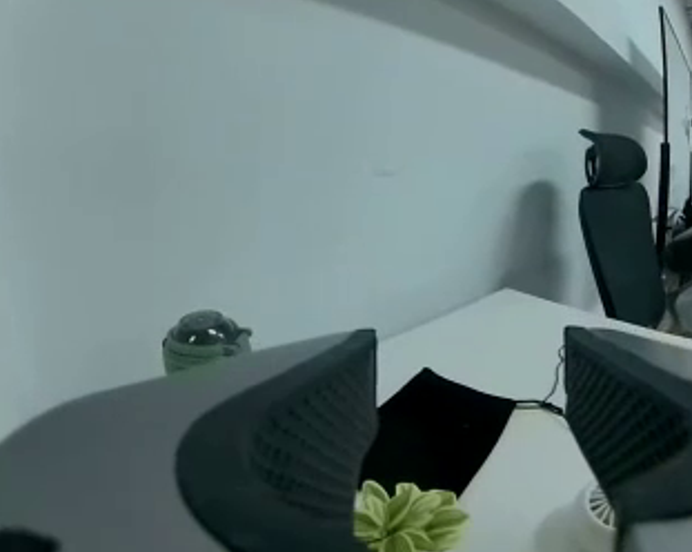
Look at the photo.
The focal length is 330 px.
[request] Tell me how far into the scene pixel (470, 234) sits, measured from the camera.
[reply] Measured from the camera, pixel (470, 234) is 74.7 centimetres away.
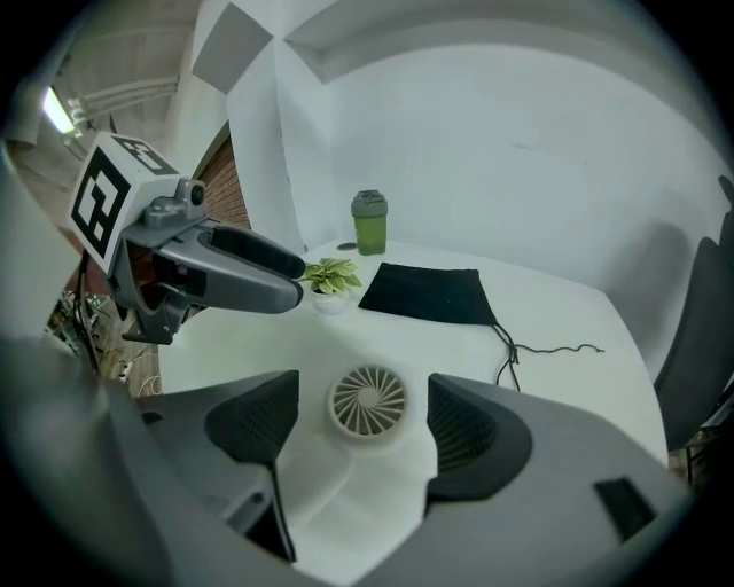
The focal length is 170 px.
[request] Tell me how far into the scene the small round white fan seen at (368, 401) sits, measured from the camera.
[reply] Measured from the camera, the small round white fan seen at (368, 401) is 11.3 centimetres away.
